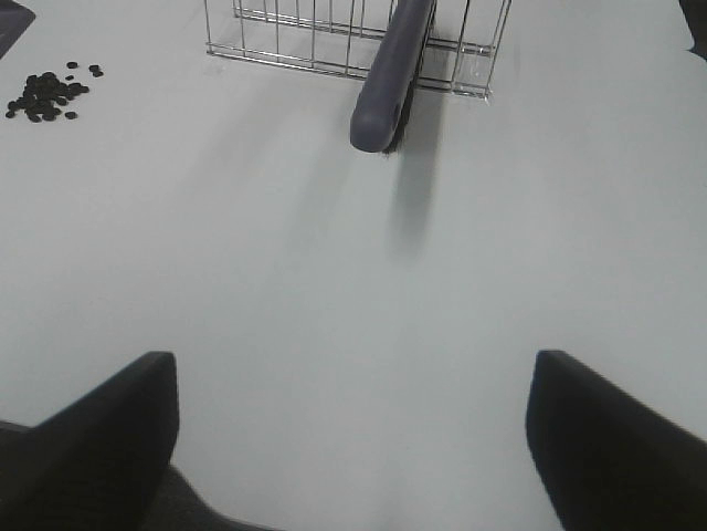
(1) Which way, and how far, should the hand shift sideways to be centered on the brush at pixel (x=387, y=77)?
(A) right by 2.8 centimeters
(B) left by 2.8 centimeters
Solution: (A)
(2) Estimate the camera's range to the brush at pixel (x=387, y=77).
(A) 36.3 centimeters
(B) 121.9 centimeters
(C) 81.4 centimeters
(D) 54.4 centimeters
Solution: (A)
(3) Need the vertical delta between the gripper's pointing axis and the brush at pixel (x=387, y=77) in tool coordinates.
(A) up by 4.6 centimeters
(B) down by 4.6 centimeters
Solution: (A)
